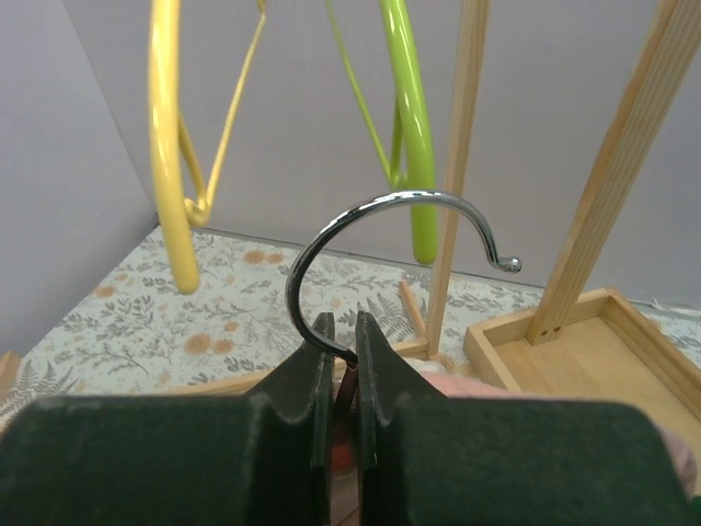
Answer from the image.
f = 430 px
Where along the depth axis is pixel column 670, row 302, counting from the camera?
68 cm
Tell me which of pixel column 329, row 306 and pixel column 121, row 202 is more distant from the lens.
Pixel column 121, row 202
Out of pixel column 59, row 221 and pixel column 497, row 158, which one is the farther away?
Pixel column 59, row 221
